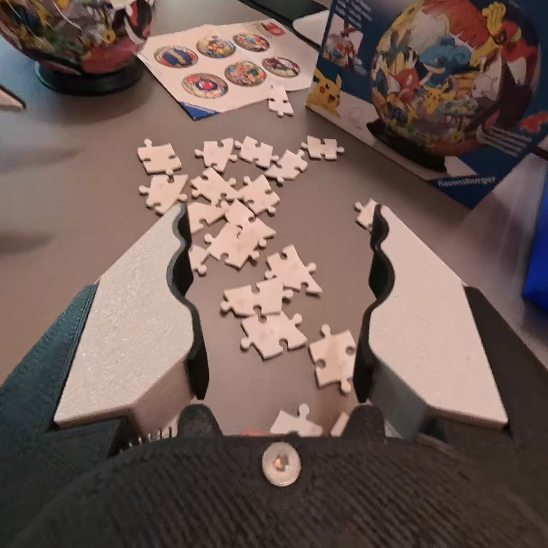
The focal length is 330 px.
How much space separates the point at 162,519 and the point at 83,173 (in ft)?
0.83

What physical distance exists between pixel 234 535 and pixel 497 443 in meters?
0.04

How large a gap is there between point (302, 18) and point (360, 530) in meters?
0.54

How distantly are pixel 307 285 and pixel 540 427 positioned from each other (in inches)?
6.49

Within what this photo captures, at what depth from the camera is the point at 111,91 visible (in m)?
0.29

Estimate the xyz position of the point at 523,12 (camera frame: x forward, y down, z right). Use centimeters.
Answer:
(17.9, -15.9, 15.2)

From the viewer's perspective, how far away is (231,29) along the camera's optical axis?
14.94 inches

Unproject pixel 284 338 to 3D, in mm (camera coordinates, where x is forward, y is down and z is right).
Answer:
(201, 36, 6)

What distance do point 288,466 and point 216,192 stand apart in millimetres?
217

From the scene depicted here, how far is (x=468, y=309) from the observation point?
0.08 metres

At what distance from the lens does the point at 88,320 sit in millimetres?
81

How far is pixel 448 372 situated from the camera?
6.9 cm

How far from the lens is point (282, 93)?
1.059 ft

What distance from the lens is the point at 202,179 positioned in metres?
0.26

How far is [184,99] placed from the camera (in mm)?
297

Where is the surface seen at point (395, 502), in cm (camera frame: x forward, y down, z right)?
(5.0, 3.1, 1.7)

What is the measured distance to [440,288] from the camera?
8.7 centimetres
